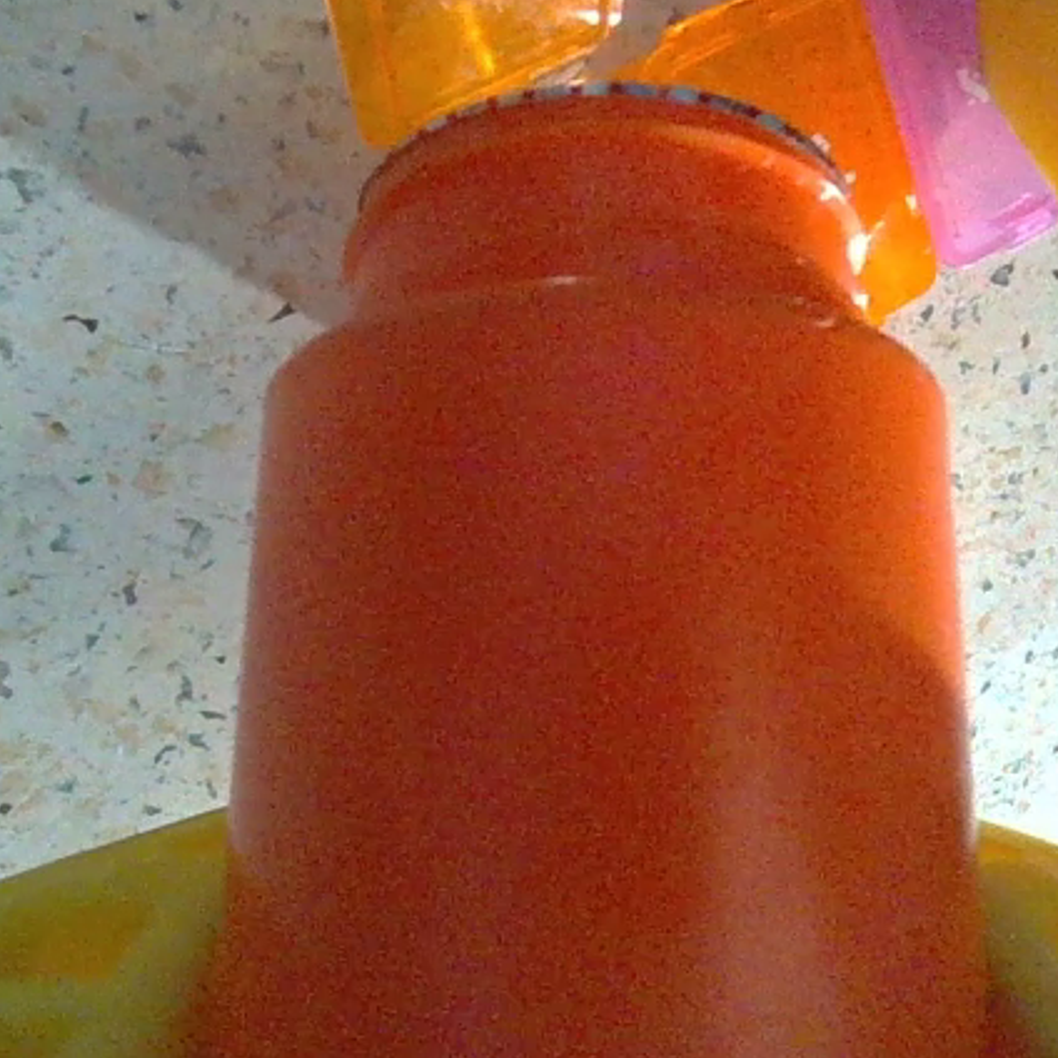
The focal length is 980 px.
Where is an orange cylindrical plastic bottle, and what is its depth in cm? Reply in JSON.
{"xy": [602, 782], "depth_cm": 5.0}
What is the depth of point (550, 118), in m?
0.062
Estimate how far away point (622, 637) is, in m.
0.052
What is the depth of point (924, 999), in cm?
5.4
